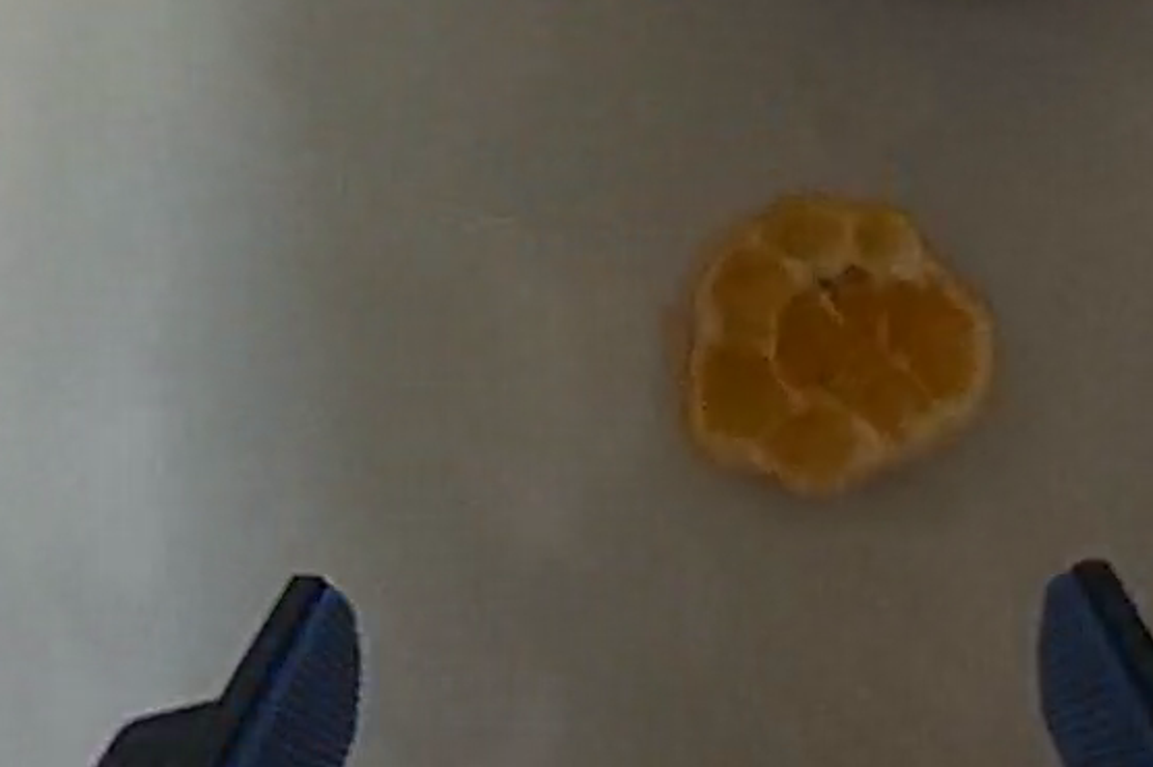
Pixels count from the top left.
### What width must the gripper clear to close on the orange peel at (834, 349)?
Close to 4.7 centimetres.

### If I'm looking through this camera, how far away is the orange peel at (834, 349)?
That's 17.8 centimetres.

